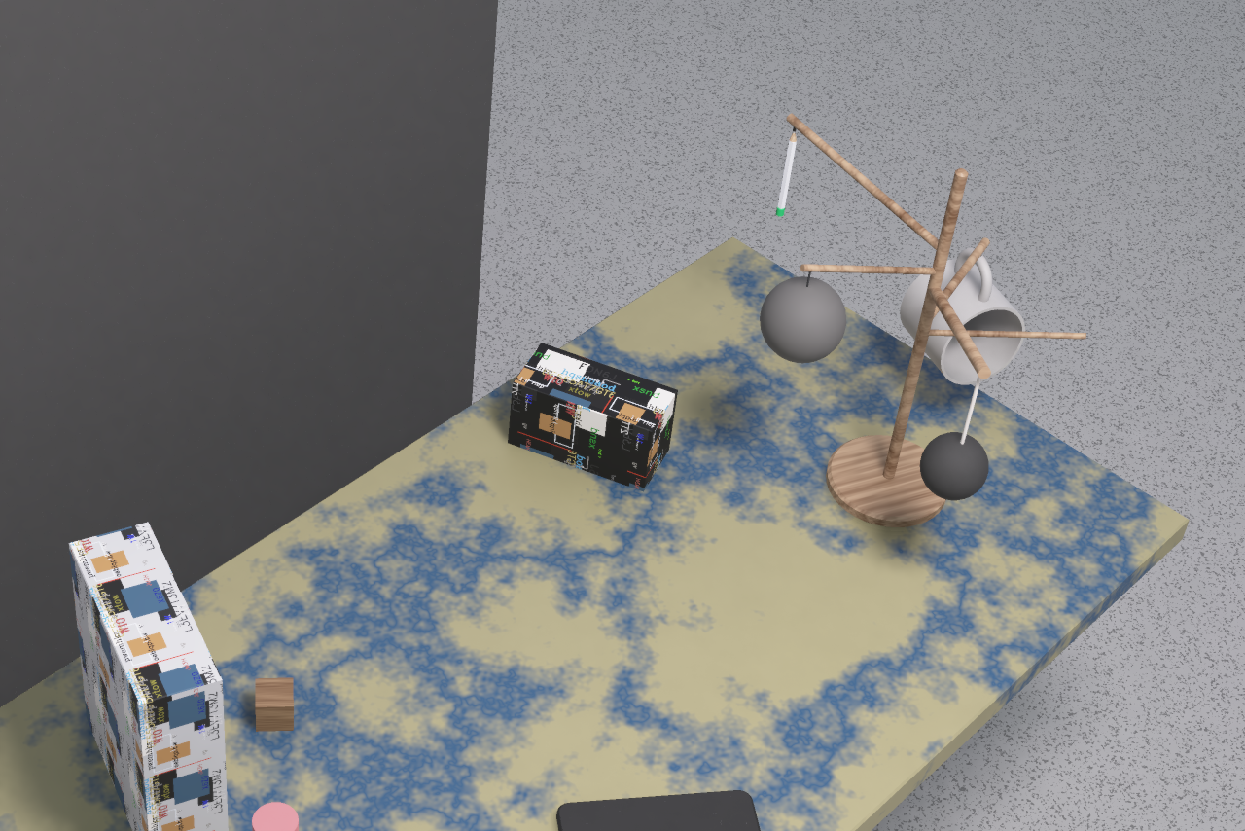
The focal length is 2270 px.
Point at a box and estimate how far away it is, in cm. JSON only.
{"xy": [149, 684], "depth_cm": 158.7}
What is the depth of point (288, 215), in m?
2.372
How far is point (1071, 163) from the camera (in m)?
3.567
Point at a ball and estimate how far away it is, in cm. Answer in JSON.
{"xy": [954, 466], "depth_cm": 185.6}
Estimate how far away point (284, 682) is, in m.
1.825
